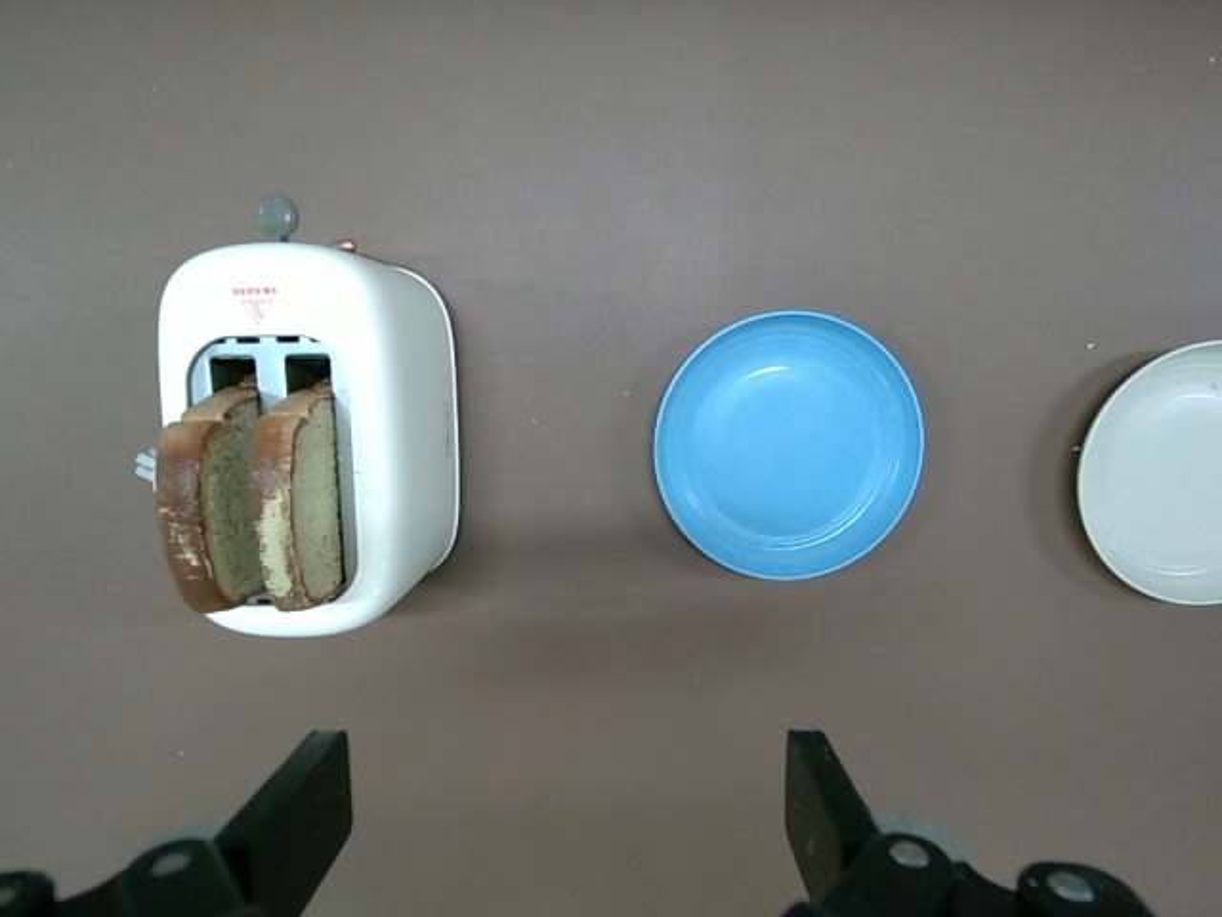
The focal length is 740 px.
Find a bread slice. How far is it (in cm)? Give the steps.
Position in the image: (201, 447)
Opposite edges: (207, 401), (211, 611)
Size in the image = √((211 - 207)² + (611 - 401)²) = 210 px
Real size ≈ 10.5 cm
Distance = focal length · real size / size in the image = 740 · 10.5 / 210 = 37.0 cm
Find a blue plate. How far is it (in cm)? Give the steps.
Position in the image: (791, 434)
Opposite edges: (655, 446), (923, 446)
Size in the image = 923 - 655 = 268 px
Real size ≈ 19.8 cm
Distance = focal length · real size / size in the image = 740 · 19.8 / 268 = 54.7 cm
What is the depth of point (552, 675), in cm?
59.4
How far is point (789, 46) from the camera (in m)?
0.528
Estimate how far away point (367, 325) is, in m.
0.403
